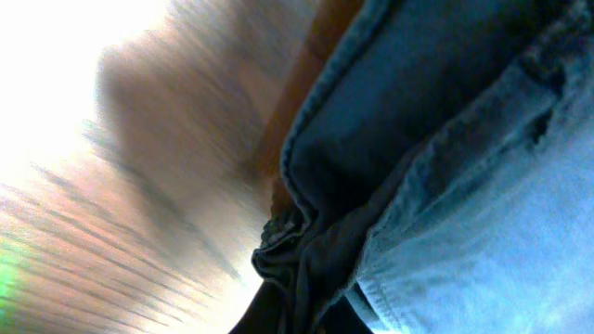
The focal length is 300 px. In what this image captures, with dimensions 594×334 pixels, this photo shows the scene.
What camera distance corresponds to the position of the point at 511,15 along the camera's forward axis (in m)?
0.064

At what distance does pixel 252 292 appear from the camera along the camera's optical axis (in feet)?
0.387

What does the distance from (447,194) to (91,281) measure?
0.109 meters

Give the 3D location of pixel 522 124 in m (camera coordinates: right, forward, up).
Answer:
(0.060, 0.079, 0.011)

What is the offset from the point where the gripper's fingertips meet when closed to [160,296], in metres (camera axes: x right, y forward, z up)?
(-0.047, 0.008, -0.011)

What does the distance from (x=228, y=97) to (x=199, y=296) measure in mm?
80

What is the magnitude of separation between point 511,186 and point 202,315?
0.120 m

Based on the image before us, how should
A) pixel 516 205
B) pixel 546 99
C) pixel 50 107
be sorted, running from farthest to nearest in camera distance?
pixel 516 205
pixel 546 99
pixel 50 107

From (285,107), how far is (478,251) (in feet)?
0.314

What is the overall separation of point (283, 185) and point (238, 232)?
0.073ft

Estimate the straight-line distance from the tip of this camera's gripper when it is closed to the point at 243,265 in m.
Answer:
0.021

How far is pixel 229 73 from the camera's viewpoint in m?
0.061

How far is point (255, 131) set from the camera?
71mm

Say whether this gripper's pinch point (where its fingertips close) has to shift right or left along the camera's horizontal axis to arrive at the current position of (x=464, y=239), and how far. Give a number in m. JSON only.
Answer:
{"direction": "right", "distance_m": 0.060}

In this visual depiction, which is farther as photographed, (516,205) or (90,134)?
(516,205)

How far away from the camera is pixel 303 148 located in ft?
0.242

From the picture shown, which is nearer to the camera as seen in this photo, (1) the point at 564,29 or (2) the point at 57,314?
(1) the point at 564,29

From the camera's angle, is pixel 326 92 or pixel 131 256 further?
pixel 131 256

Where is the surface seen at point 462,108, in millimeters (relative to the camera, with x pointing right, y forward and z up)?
(41, 75, 15)

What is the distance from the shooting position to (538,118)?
0.079 meters

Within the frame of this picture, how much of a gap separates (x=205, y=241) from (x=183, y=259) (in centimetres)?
1.0

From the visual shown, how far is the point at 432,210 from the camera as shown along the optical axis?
91mm

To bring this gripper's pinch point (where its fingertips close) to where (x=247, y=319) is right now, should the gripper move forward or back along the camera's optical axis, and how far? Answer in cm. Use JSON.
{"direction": "back", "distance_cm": 3.7}

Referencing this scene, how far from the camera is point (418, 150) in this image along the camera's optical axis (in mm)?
78

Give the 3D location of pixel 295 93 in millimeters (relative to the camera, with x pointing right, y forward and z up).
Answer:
(-1, 67, 16)

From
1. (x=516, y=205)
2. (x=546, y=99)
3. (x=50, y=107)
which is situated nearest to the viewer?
(x=50, y=107)

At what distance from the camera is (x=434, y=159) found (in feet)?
0.262
